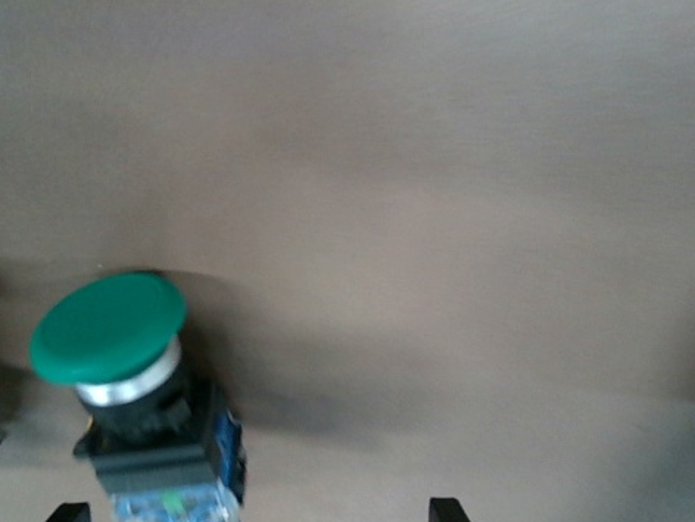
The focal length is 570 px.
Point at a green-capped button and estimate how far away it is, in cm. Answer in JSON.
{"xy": [106, 331], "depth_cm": 13.7}
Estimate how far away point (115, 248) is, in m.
0.150
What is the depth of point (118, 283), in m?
0.149
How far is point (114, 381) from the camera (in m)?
0.134
